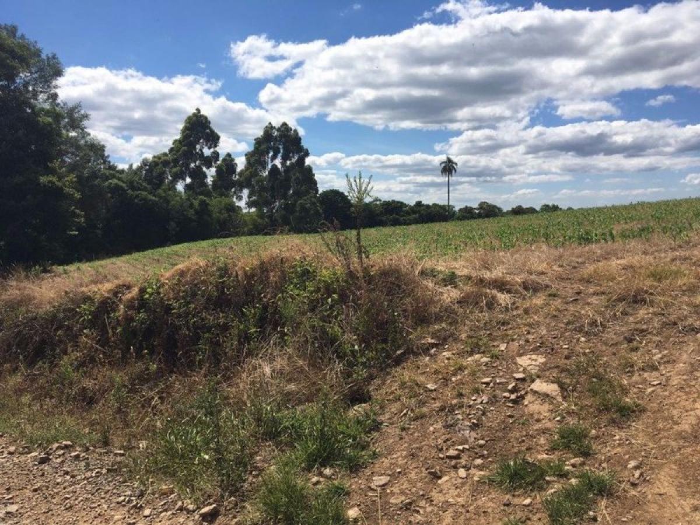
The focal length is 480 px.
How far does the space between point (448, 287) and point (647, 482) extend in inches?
155

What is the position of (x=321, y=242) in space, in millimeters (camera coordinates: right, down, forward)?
(-501, -339, 8344)

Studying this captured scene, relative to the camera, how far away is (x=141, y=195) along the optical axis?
145ft

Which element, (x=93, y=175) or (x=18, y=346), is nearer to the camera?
(x=18, y=346)

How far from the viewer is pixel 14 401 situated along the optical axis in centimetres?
709

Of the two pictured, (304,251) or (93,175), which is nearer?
(304,251)

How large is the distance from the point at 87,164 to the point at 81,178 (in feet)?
7.47

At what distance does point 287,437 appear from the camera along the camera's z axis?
480cm

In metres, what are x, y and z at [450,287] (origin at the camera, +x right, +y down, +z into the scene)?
(1.46, 0.36, 6.98)

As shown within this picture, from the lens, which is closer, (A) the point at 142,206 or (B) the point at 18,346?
(B) the point at 18,346

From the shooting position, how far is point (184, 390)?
6.48m

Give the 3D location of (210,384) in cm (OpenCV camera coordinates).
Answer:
(-178, 155, 614)

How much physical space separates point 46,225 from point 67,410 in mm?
18046

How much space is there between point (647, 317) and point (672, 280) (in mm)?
901

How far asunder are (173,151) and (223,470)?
2358 inches

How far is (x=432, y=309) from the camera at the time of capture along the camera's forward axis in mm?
6520

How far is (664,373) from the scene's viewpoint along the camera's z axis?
4.21 m

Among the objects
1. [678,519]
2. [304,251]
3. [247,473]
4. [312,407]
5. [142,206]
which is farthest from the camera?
[142,206]

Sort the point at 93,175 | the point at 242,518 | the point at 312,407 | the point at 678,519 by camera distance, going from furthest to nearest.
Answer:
the point at 93,175, the point at 312,407, the point at 242,518, the point at 678,519

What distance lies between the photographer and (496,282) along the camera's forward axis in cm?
674

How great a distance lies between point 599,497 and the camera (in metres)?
3.14

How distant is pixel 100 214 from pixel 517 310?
40245 mm

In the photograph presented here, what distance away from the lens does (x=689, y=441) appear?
3.42 m
